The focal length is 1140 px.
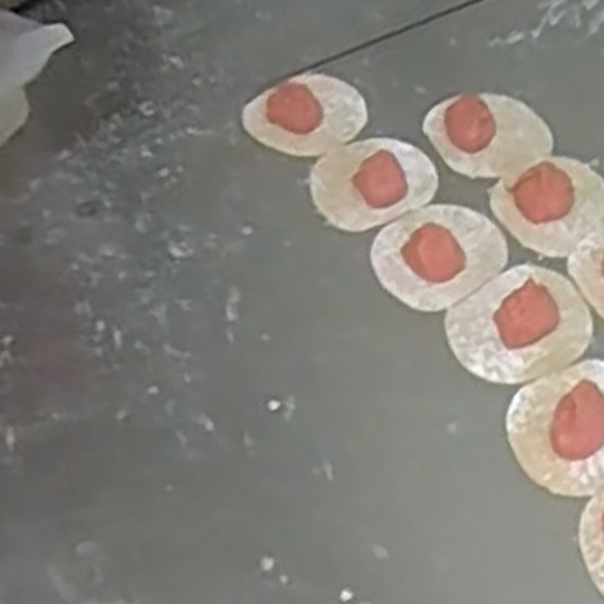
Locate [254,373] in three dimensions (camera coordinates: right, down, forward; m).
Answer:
(-0.027, 0.040, 0.653)

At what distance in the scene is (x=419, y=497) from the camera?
597 millimetres

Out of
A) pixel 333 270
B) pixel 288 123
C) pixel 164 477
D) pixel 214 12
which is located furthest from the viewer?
pixel 214 12

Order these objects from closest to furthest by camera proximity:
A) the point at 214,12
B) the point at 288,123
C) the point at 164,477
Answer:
the point at 164,477, the point at 288,123, the point at 214,12

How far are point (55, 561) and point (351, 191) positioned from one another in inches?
11.53

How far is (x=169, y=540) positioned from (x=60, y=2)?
1.613 ft

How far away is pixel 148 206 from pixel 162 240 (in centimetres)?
3.3

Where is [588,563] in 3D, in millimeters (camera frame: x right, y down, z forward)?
(141, 129, 556)

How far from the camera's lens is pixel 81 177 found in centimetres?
77.4

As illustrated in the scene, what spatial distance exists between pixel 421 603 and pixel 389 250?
9.02 inches

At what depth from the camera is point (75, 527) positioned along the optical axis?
60.4 cm

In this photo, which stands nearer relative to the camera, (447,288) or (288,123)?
(447,288)

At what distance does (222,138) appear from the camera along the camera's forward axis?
0.789 m

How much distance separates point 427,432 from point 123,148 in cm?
31.1

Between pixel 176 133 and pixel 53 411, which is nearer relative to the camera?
pixel 53 411

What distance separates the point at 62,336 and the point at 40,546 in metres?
0.140

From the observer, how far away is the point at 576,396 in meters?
0.601

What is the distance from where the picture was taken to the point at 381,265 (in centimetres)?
69.3

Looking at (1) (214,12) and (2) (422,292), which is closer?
(2) (422,292)

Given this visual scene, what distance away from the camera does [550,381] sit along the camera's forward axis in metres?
0.630

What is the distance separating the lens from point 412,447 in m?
0.616

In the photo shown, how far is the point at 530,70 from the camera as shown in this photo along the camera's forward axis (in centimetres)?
80.9

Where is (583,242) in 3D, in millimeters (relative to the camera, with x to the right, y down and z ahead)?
(173, -37, 690)
